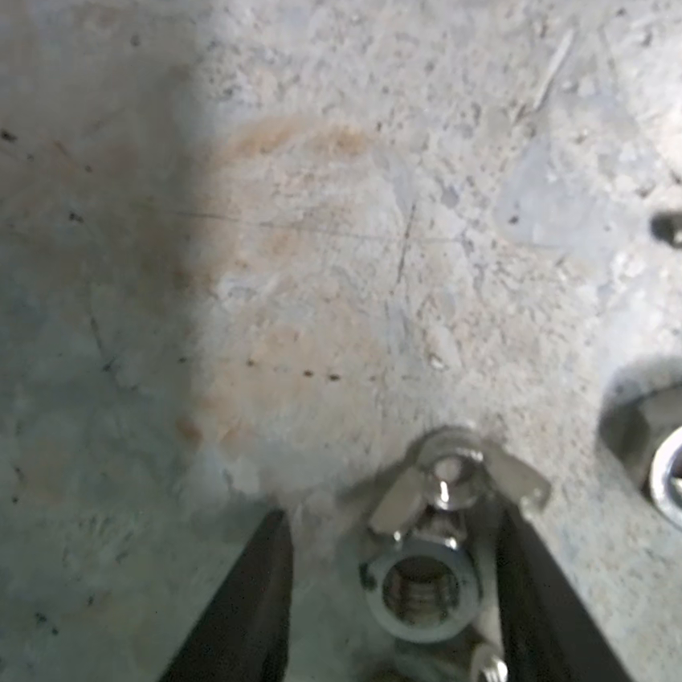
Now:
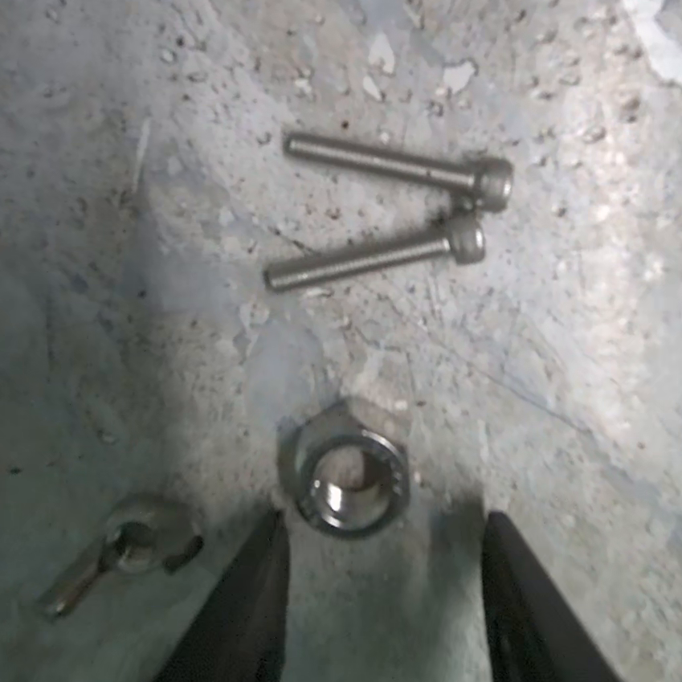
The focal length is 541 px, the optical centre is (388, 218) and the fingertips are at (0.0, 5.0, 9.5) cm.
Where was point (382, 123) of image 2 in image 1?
out of view
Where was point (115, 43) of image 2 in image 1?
out of view
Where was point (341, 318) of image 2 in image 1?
out of view
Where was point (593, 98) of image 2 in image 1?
out of view
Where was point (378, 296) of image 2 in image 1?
out of view
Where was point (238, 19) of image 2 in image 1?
out of view
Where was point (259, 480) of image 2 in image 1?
[582, 439]
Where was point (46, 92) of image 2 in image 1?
out of view
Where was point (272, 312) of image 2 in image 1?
[648, 267]
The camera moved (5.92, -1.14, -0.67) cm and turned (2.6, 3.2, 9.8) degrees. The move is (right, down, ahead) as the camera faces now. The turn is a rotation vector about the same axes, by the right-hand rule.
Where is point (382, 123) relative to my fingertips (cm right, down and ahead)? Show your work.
In image 1: out of view, so can't triangulate
Depth by eye: about 9.2 cm
Right of the camera = (x - centre x) * depth / focal length = (382 - 388) * 9.2 / 541 = -0.1 cm
Down from the camera = (y - centre y) * depth / focal length = (123 - 218) * 9.2 / 541 = -1.6 cm
From the fingertips = (right, down, depth) - fingertips = (-0.1, -1.6, 9.2) - (0.0, 5.0, 9.5) = (-0.1, -6.6, -0.3) cm
If I closed now, would that point be between the fingertips? no
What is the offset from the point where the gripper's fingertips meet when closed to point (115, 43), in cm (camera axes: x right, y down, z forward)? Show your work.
In image 1: out of view, so can't triangulate
Depth by eye: about 8.9 cm
Right of the camera: about -4.5 cm
Down from the camera: about -2.7 cm
From the fingertips = (right, down, depth) - fingertips = (-4.5, -2.7, 8.9) - (0.0, 5.0, 9.5) = (-4.5, -7.7, -0.6) cm
If I closed now, would that point be between the fingertips? no
